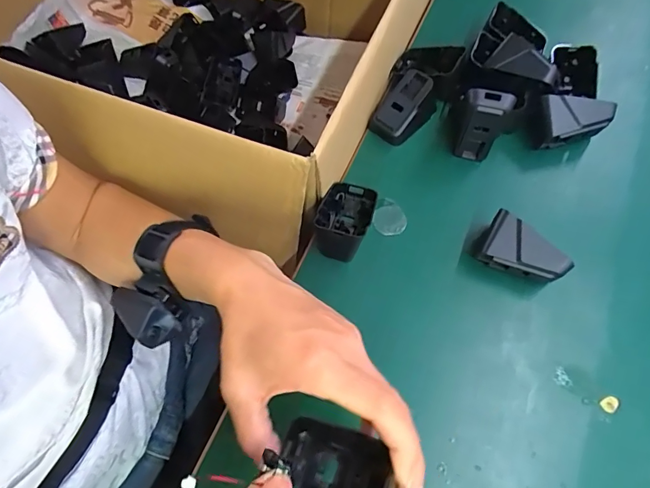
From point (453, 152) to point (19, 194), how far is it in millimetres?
359

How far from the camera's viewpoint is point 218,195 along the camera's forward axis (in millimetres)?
366

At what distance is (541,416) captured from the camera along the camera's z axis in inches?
12.36

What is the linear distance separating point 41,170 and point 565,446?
42.7cm

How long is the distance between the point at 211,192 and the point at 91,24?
0.503m

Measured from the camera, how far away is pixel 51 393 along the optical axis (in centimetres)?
33.3

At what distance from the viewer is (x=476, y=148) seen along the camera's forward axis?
15.66 inches

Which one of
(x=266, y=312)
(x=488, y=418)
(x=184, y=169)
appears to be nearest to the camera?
(x=266, y=312)

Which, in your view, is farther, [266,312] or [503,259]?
[503,259]

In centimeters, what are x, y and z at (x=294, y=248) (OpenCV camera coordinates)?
(-2.8, 0.4, 39.4)

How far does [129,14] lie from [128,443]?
2.093 feet

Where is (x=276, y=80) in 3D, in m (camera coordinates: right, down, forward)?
(-0.071, -0.241, 0.628)

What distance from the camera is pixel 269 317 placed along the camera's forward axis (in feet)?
0.785

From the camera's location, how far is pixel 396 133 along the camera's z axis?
0.407m

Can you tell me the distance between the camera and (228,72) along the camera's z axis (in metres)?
0.600

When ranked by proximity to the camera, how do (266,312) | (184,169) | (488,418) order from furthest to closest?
(184,169) → (488,418) → (266,312)

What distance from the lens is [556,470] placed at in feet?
0.979

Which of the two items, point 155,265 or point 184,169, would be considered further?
point 184,169

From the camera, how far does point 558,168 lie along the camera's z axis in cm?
40.9

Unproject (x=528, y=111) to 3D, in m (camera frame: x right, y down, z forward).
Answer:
(0.192, -0.124, 0.400)

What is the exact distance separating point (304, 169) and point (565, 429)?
0.271 meters

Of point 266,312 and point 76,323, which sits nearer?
point 266,312

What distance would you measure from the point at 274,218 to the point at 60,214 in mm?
179
